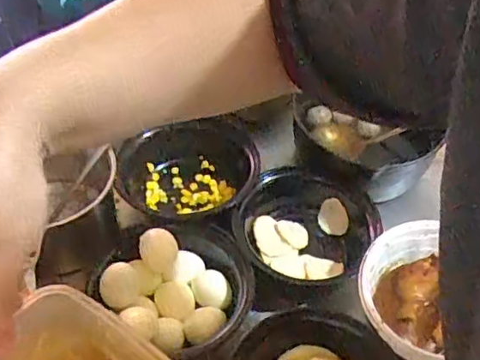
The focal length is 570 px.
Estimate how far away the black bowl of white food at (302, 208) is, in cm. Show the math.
Endpoints: (235, 208), (361, 261)
Physical span ≈ 16.7 cm
Apparent span = √((361 - 235)² + (261 - 208)²) = 137 px
Distance from the camera = focal length · physical span / apparent span = 570 · 16.7 / 137 = 69.5 cm
